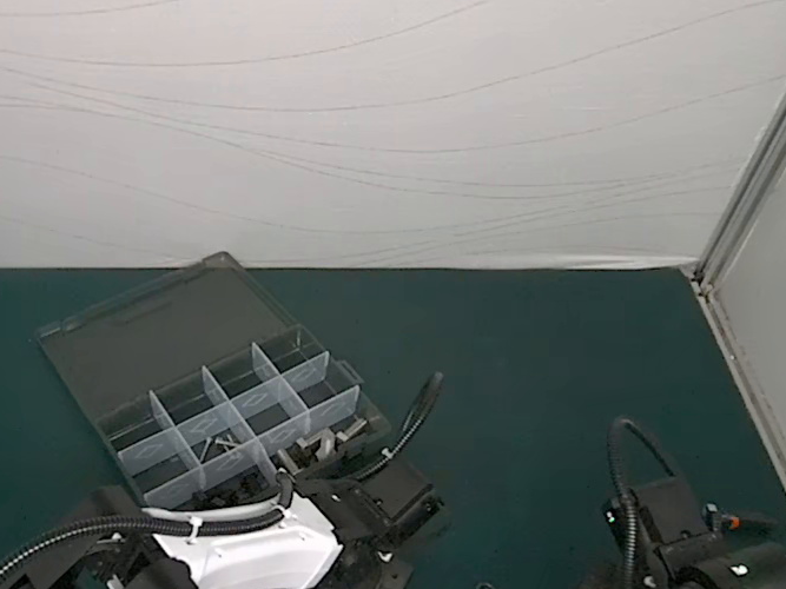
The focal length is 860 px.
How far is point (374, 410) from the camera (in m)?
1.046
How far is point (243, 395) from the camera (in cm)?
103.4
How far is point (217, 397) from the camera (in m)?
1.058
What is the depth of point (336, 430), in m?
1.048
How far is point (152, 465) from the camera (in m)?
1.033
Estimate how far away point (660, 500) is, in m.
0.662
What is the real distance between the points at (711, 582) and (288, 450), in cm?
53.6
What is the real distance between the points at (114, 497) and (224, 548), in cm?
7.9
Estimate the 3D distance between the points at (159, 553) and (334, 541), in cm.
17.2
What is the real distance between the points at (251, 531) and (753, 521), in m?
0.680
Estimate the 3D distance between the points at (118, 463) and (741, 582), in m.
0.646
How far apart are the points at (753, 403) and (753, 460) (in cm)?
13.5
